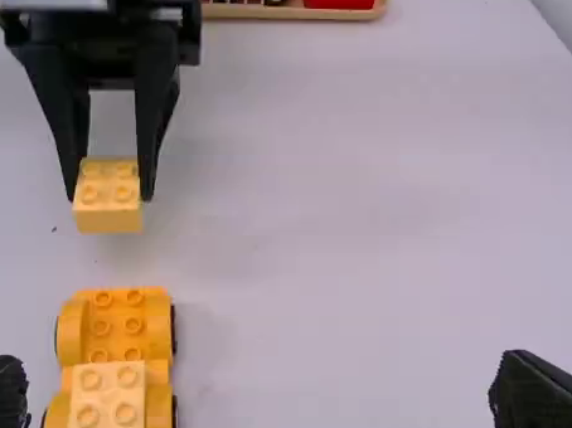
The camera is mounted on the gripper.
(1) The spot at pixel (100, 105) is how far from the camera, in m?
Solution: Around 0.370 m.
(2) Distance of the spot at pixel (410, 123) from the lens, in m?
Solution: Its depth is about 0.405 m.
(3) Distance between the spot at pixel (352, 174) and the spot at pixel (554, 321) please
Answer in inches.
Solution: 6.3 in or so.
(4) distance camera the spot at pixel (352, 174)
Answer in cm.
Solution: About 36.5 cm.
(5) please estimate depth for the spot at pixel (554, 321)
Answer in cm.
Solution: Maybe 31.6 cm.
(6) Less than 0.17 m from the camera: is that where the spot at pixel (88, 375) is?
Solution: no
